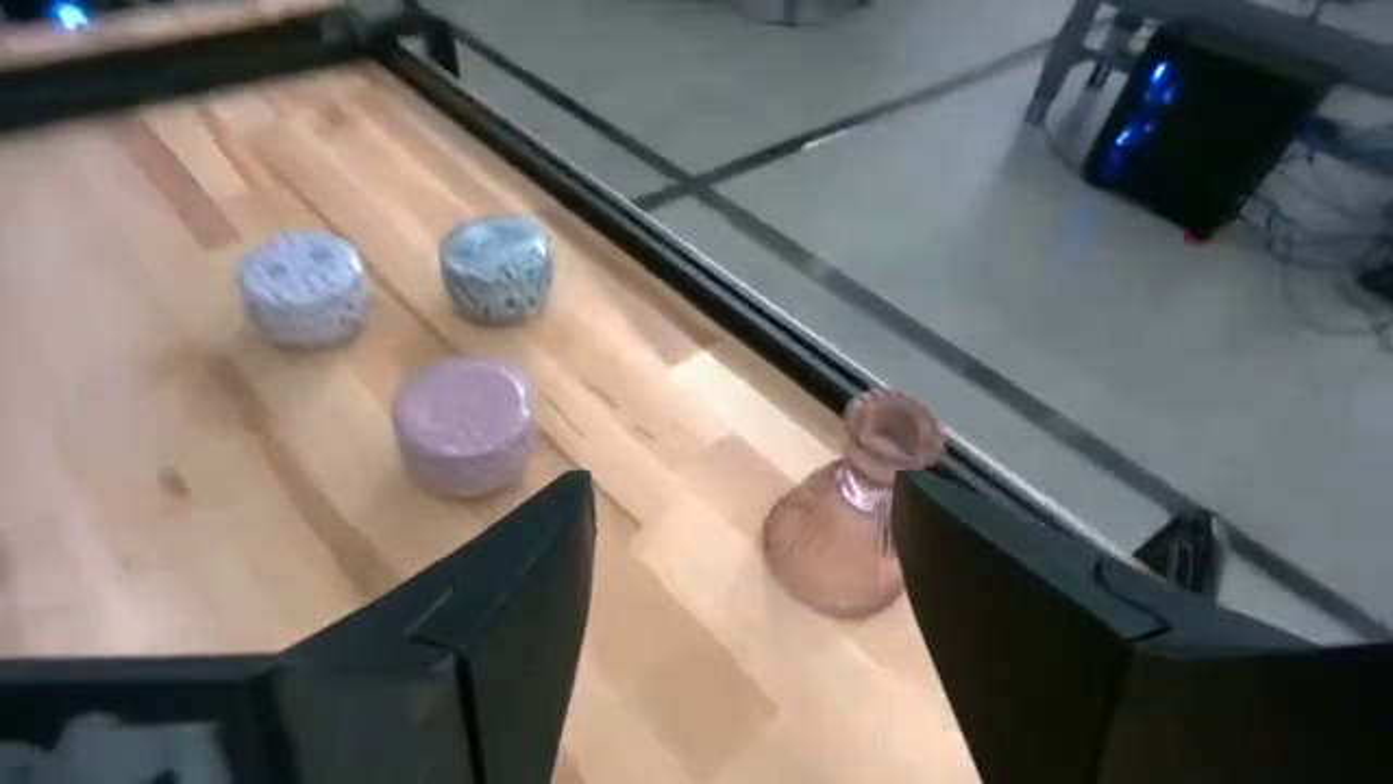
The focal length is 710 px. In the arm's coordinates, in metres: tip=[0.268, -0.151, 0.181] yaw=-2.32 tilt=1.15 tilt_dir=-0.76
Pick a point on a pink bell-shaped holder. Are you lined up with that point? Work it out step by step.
Pink bell-shaped holder: pixel (852, 506)
Spot straight below the gripper: below the picture
Gap right in the picture ≈ 0.060 m
Gap up in the picture ≈ 0.108 m
Picture right, in the arm's axes = (cos(yaw), sin(yaw)) = (cos(-2.32), sin(-2.32)) = (-0.681, -0.732)
Picture up, in the arm's axes = (-sin(yaw), cos(yaw)) = (0.732, -0.681)
Move = gap right · picture right + gap up · picture up = 0.060 · (-0.681, -0.732) + 0.108 · (0.732, -0.681) = (0.038, -0.117) m
Goal = tip + move = (0.268, -0.151) + (0.038, -0.117) = (0.306, -0.268) m
Distance to move = √(0.038² + (-0.117)²) = 0.123 m
Lined up (within 0.02 m)? 0.123 ≥ 0.02, so no
